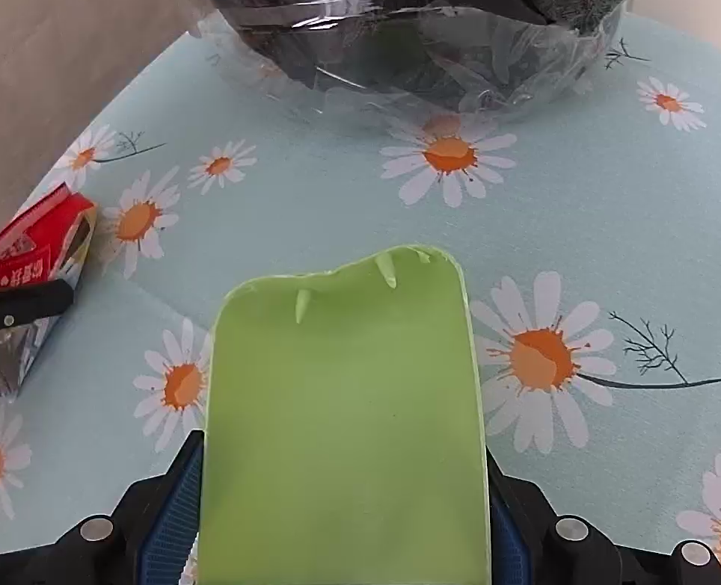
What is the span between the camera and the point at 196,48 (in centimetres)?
30.4

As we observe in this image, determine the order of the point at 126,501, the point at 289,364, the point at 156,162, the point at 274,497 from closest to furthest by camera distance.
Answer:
the point at 126,501, the point at 274,497, the point at 289,364, the point at 156,162

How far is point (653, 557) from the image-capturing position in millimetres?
66

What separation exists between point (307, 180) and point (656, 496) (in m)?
0.188

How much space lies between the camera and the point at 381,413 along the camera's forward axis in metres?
0.109

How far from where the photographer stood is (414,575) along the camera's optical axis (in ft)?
0.277

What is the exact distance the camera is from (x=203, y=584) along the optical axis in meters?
0.089

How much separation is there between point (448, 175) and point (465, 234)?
3.1 centimetres

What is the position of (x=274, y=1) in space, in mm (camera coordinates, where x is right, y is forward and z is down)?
(-28, 134, -101)

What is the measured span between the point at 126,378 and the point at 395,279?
128mm

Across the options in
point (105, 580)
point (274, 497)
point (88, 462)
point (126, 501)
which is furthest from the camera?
point (88, 462)

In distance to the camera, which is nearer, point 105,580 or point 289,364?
point 105,580

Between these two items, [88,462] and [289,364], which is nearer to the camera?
[289,364]

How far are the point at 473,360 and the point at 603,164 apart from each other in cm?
12.7

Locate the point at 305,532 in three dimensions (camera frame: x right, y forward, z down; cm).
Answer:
(-1.2, 9.7, 5.6)

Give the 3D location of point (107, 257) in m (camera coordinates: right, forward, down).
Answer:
(-0.131, 0.213, -0.020)

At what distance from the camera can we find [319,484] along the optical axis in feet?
0.338

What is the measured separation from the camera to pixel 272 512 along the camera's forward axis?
10.0 cm

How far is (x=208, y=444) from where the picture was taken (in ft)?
0.361

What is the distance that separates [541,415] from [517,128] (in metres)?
0.129

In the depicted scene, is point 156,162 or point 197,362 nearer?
point 197,362

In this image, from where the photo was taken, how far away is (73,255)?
0.202m

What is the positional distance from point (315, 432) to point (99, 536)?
0.059 meters
